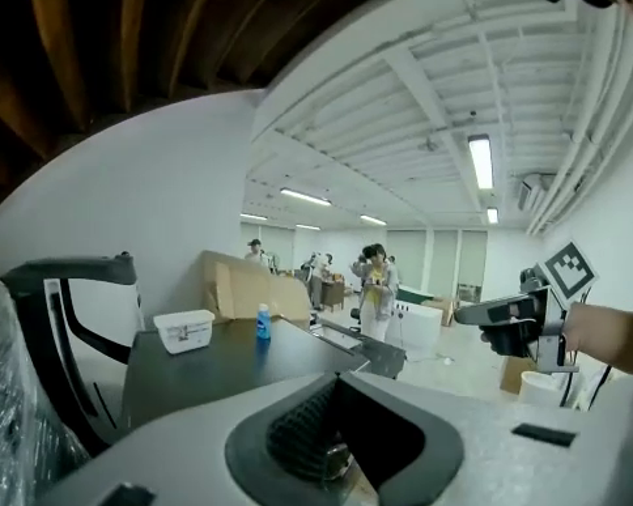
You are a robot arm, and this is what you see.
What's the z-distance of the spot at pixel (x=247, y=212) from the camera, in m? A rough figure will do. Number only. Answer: 4.69
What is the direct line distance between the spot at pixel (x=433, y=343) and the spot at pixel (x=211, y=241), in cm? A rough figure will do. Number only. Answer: 364
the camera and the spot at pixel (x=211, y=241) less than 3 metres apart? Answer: Yes
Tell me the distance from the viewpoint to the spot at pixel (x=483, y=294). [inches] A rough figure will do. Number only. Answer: 156
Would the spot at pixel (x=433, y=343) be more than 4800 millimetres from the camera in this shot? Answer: No
